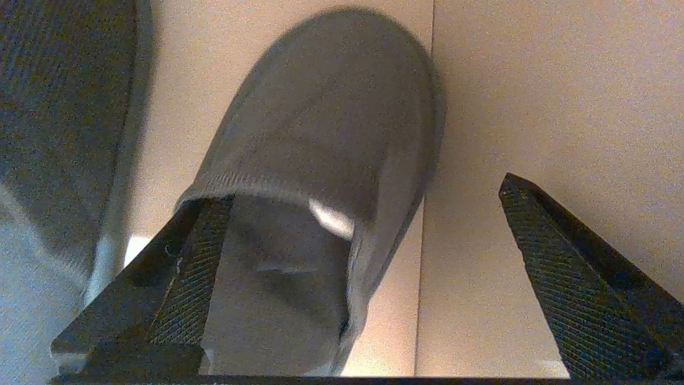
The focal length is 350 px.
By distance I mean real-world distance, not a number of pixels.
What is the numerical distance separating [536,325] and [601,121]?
74 mm

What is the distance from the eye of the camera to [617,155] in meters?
0.107

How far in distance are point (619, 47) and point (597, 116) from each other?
0.91 inches

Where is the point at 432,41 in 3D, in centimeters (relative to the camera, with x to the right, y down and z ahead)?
(5.4, -9.4, 21.3)

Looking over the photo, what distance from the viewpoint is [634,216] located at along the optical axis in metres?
0.100

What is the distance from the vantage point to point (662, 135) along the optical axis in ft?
0.318

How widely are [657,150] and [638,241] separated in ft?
0.088

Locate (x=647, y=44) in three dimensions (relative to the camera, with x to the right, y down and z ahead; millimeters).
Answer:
(93, -46, 105)

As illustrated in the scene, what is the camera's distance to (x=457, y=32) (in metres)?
0.196

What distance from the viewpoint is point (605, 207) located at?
0.351ft

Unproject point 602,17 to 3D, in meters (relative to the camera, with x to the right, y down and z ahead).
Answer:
(0.091, -0.062, 0.120)

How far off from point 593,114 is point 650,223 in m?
0.041

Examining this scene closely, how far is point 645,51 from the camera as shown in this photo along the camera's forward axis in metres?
0.105

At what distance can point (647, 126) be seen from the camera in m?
0.101

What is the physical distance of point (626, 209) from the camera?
0.102 metres

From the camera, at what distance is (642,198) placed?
98mm
